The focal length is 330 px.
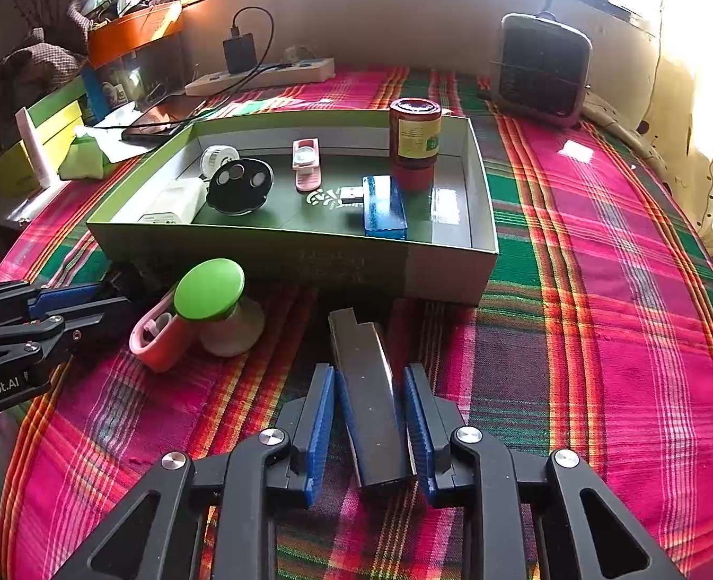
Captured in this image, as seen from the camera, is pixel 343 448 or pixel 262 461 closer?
pixel 262 461

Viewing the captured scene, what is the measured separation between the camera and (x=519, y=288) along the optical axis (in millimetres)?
155

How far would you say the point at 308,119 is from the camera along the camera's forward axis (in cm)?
23.4

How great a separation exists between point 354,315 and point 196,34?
74.0 centimetres

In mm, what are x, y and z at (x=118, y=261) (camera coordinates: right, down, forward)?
(-164, -20, 181)

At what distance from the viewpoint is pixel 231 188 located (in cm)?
19.4

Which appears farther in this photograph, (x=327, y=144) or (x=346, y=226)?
(x=327, y=144)

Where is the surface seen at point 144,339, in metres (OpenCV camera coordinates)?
(-0.103, 0.024, 0.133)

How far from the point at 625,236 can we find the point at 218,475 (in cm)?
27.5

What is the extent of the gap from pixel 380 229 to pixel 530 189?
0.139m

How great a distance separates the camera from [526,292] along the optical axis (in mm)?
153

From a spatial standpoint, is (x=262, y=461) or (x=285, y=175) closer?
(x=262, y=461)

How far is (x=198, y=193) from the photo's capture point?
19.7 centimetres

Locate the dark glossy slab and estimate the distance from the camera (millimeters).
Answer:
[370,403], 110 millimeters

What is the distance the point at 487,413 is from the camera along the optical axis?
11.7 centimetres

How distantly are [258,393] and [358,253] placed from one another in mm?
72

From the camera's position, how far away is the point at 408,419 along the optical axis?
101 millimetres

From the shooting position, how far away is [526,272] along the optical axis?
0.162 meters
